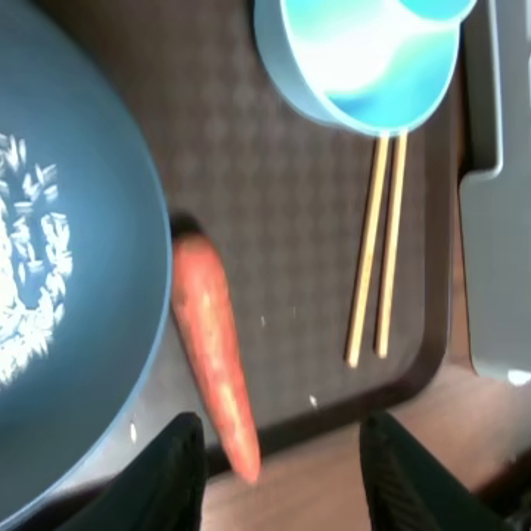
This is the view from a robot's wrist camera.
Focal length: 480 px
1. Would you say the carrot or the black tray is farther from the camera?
black tray
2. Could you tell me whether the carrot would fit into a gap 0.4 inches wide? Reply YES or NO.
NO.
